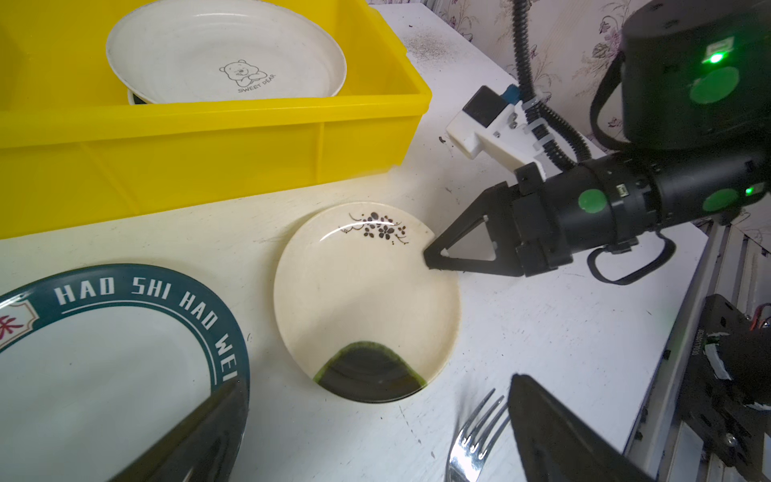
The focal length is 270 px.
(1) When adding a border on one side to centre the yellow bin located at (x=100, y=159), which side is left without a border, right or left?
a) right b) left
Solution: a)
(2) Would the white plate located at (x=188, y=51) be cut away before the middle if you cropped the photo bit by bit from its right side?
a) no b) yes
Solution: a)
